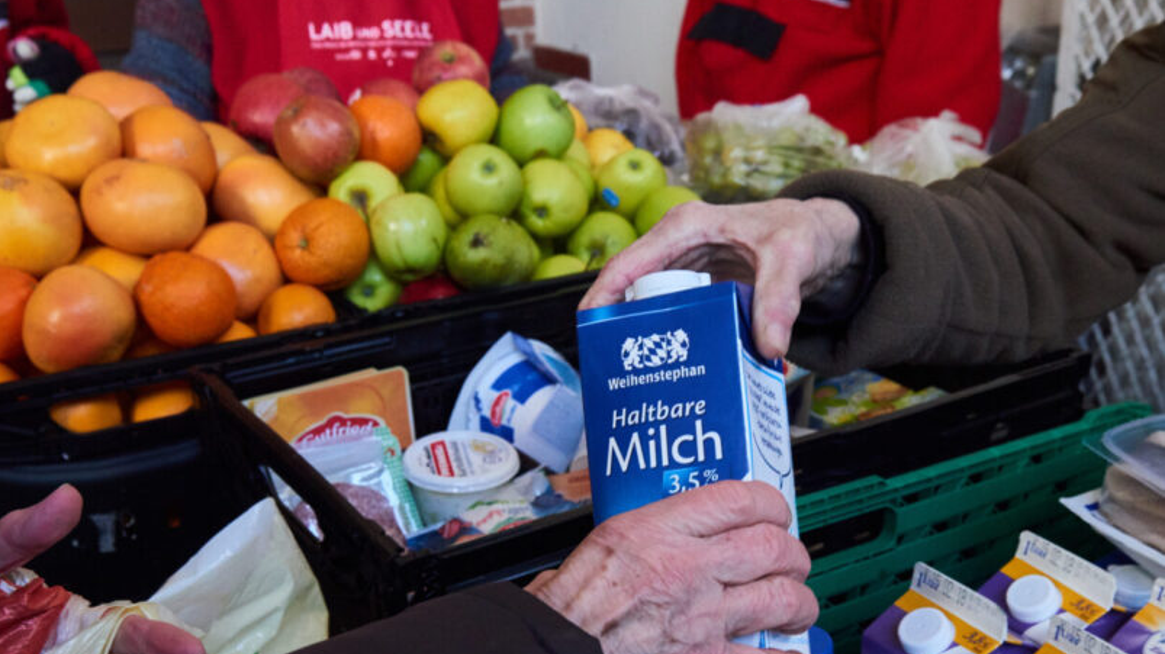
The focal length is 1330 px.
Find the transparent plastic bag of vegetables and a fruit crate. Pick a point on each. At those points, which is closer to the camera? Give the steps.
Transparent plastic bag of vegetables: at (759, 148), depth ≈ 125.4 cm
Fruit crate: at (949, 519), depth ≈ 75.1 cm
Comparison: 75.1 < 125.4
Answer: fruit crate
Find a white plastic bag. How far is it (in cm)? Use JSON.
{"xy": [199, 599], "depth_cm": 65.7}
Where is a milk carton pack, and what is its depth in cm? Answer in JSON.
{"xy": [689, 441], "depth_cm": 55.4}
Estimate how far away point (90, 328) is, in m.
0.89
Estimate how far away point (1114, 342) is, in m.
0.96
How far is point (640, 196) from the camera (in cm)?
111.5
